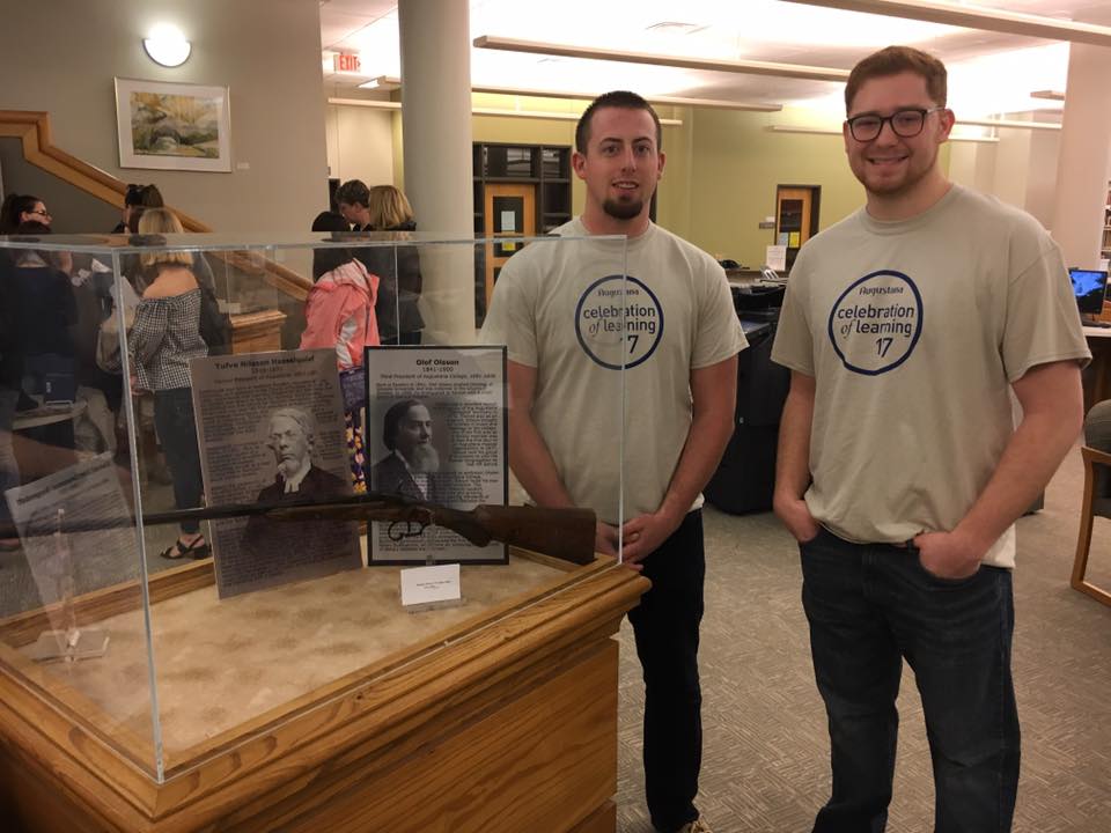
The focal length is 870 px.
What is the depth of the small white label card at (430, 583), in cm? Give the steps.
Endpoints: (399, 588), (460, 583)
Real size ≈ 7.9 cm
Apparent size = √((460 − 399)² + (588 − 583)²) = 61 px
Distance from the camera = focal length × real size / apparent size = 870 × 7.9 / 61 = 112.7 cm
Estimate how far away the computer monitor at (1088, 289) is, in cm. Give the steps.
Endpoints: (1088, 269), (1088, 315)
Real size ≈ 32.2 cm
Apparent size = 315 − 269 = 46 px
Distance from the camera = focal length × real size / apparent size = 870 × 32.2 / 46 = 609.0 cm
